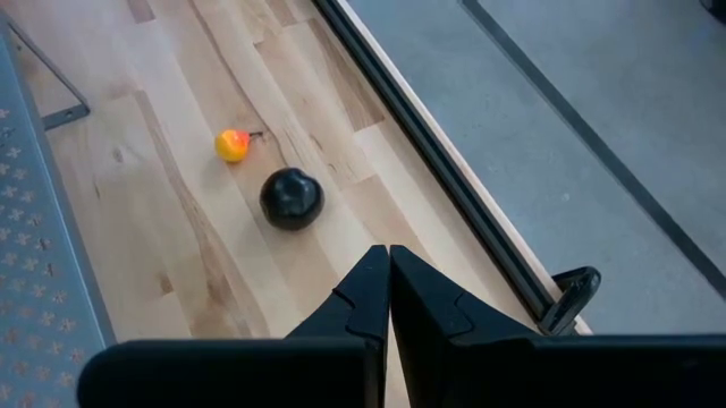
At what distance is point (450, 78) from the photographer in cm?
157.8

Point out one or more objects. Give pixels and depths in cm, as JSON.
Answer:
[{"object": "dark plum", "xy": [293, 198], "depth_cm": 32.3}]

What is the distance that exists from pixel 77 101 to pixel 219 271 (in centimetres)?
24.6

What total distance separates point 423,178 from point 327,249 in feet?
0.415

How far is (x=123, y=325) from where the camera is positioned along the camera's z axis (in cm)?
30.9

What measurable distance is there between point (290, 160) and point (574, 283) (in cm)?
29.6

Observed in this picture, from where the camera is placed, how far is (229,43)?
43.7cm

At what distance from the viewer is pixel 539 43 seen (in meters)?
1.712

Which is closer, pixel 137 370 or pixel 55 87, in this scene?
pixel 137 370

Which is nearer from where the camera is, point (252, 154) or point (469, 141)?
point (252, 154)

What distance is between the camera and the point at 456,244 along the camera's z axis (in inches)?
14.37

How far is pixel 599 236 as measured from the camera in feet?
4.450

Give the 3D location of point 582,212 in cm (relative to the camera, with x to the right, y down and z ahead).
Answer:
(83.6, 4.2, 138.7)

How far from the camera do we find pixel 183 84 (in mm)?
408

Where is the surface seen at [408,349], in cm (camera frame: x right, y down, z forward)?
(1.1, 3.3, 8.3)

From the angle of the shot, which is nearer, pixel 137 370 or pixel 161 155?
pixel 137 370

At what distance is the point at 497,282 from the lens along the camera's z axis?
1.159 feet

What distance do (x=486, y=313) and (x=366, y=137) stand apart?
0.350 m
